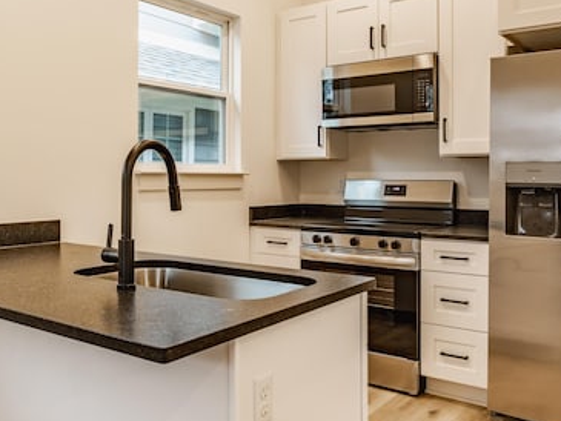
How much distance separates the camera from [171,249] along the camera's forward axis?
3.21 metres

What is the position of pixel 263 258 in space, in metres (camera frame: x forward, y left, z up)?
(3.70, 0.11, -0.30)

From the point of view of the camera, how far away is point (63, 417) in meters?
1.56

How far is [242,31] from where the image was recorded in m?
3.59

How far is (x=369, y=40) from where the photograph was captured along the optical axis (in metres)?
3.47

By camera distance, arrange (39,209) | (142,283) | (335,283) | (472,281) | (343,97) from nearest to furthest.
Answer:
(335,283) < (142,283) < (39,209) < (472,281) < (343,97)

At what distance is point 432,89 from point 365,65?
1.48ft

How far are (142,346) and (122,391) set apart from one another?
1.34 ft

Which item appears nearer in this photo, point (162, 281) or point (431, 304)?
point (162, 281)

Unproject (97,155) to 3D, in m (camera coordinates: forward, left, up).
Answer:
(2.75, 0.87, 0.26)

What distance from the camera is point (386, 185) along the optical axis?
3.71 metres

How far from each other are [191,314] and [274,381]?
0.82 feet

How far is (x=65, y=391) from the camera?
1551mm

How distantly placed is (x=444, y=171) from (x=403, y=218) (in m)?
0.38

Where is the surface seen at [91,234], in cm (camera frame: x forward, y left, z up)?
(275, 89, -11)

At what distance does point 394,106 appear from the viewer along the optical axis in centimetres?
336

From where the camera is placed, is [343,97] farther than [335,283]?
Yes

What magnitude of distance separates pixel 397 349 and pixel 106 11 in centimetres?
230

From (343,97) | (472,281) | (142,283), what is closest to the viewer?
(142,283)

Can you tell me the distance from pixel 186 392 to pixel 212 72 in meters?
2.59

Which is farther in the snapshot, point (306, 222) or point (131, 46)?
point (306, 222)

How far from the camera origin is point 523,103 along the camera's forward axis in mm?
2625

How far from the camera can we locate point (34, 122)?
2476 millimetres
